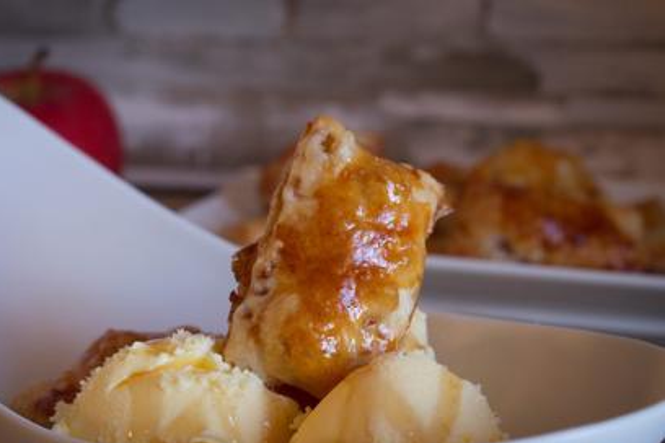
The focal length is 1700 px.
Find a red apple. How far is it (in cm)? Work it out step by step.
Position in the image: (64, 108)
Endpoints: (8, 70), (119, 147)
Span in the image = √((119 − 8)² + (147 − 70)²) = 135 px
Actual span ≈ 6.7 cm
Distance from the camera = focal length × actual span / span in the image = 1700 × 6.7 / 135 = 84.4 cm
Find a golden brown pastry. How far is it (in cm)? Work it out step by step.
Position in the image: (333, 264)
Endpoints: (281, 381), (375, 157)
Span in the image = √((375 − 281)² + (381 − 157)²) = 243 px
Actual span ≈ 6.7 cm
Distance from the camera = focal length × actual span / span in the image = 1700 × 6.7 / 243 = 46.9 cm
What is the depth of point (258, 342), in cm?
46.0
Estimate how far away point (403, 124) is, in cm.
89.6
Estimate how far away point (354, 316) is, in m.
0.458
